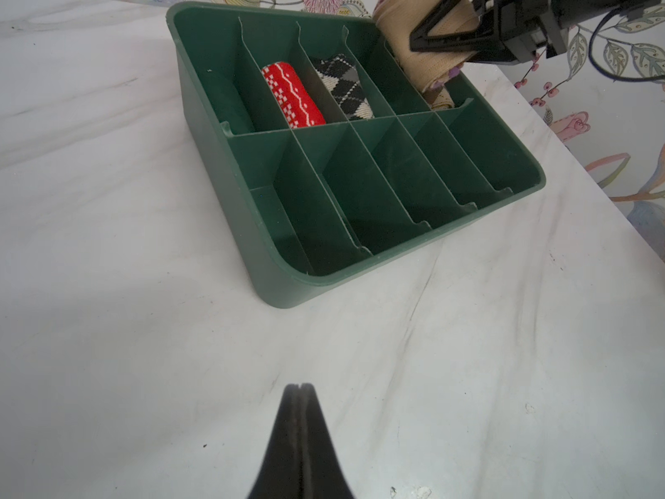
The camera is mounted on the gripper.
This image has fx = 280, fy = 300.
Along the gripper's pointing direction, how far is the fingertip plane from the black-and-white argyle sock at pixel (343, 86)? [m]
0.248 m along the approach axis.

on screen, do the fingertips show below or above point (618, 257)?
The fingertips appear below point (618, 257) in the image.

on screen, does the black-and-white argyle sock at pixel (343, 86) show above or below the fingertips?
The black-and-white argyle sock at pixel (343, 86) appears above the fingertips in the camera image.

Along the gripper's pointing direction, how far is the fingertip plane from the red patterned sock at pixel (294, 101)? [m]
0.216 m along the approach axis.

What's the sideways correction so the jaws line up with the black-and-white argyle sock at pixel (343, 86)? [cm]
About 4.7 cm right.

